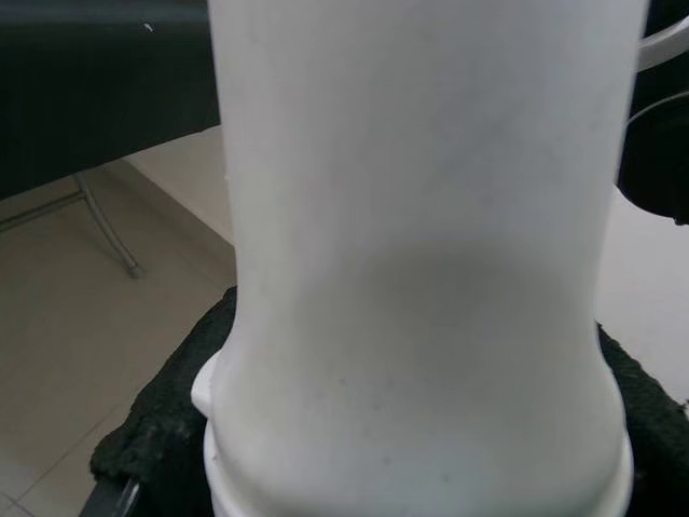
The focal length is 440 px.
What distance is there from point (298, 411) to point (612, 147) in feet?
0.182

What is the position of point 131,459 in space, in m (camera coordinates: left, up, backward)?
(0.028, -0.026, -0.057)

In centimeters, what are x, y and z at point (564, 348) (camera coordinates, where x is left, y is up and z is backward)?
(-3.1, -1.3, -6.2)

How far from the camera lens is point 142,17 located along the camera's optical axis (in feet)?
0.956

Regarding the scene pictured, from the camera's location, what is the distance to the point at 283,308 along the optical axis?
0.061 metres

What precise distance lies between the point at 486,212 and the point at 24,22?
27.7 centimetres

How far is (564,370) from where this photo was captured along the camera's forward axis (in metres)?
0.062

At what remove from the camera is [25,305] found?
2.643 ft

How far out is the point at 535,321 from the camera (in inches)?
2.30

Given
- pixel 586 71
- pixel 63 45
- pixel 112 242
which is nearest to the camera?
pixel 586 71

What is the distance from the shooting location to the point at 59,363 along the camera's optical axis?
0.790 metres

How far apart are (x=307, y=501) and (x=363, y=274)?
31 millimetres

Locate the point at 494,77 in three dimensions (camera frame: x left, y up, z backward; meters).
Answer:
(-0.016, 0.020, -0.048)

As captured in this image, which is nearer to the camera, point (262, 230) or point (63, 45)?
point (262, 230)

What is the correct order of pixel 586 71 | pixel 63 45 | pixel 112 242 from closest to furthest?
pixel 586 71 < pixel 63 45 < pixel 112 242

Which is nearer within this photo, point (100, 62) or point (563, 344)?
point (563, 344)

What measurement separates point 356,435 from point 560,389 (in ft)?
0.095

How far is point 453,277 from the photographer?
54mm

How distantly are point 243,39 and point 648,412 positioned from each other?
0.075 m

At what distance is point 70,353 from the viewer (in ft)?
2.634

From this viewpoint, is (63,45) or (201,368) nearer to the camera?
(201,368)

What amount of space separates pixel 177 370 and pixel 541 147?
0.195 ft

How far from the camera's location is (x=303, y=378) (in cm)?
6.0
